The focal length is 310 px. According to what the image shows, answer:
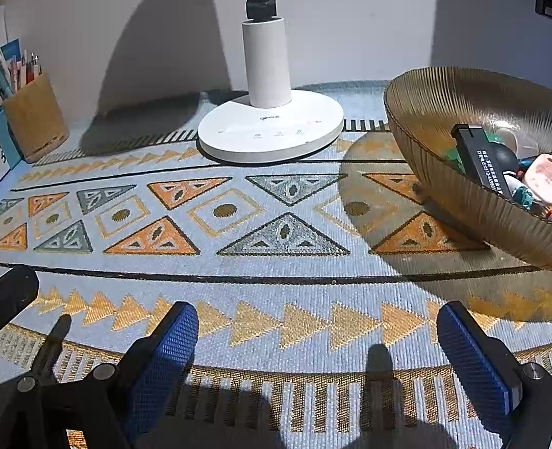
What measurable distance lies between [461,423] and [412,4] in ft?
1.364

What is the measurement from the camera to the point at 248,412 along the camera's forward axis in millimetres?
130

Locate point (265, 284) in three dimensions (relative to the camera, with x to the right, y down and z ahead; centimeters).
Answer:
(-0.7, 3.5, 18.5)

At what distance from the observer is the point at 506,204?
0.109 metres

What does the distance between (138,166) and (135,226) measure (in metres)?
0.101

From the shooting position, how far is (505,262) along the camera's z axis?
166mm

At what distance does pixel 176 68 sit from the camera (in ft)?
1.279

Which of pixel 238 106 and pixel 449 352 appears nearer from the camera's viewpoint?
pixel 449 352

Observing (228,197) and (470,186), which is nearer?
(470,186)

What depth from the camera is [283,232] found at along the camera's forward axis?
0.706 ft

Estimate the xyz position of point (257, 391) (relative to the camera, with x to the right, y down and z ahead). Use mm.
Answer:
(-11, 81, 137)

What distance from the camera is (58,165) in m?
0.362

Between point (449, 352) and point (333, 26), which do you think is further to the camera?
point (333, 26)

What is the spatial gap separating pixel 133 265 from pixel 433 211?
0.728ft

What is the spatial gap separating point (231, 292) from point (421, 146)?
0.135 meters

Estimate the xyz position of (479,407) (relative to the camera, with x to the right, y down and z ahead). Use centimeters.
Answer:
(5.6, 5.4, 6.5)

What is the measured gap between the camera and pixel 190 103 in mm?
415

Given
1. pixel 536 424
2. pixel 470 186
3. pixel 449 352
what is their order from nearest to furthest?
pixel 536 424
pixel 449 352
pixel 470 186

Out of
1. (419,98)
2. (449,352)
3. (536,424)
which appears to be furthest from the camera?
(419,98)

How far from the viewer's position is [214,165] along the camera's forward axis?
29.2cm

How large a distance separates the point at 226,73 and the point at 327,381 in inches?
15.34

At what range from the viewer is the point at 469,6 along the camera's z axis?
0.886ft

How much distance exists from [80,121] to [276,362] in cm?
52.5
